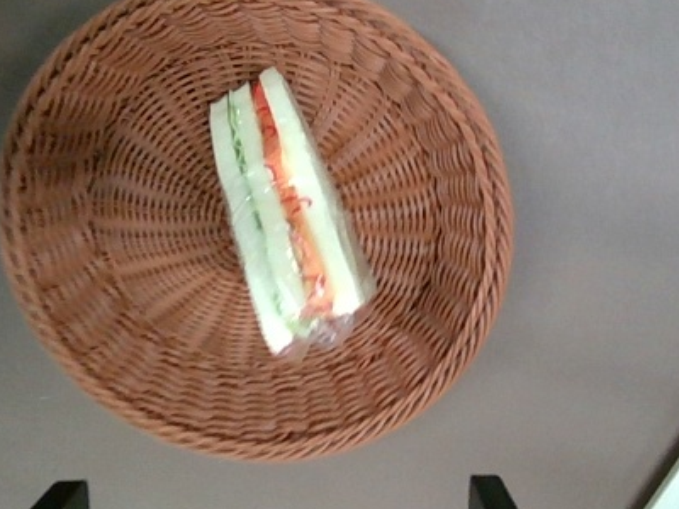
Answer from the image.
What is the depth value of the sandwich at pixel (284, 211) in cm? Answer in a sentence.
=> The sandwich at pixel (284, 211) sits about 32.7 centimetres away.
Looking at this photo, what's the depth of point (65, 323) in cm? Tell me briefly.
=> Approximately 41.0 centimetres.
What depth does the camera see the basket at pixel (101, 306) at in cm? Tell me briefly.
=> 42.9 centimetres.
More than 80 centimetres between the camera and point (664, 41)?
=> No
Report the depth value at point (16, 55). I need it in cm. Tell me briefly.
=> Looks like 39.9 centimetres.
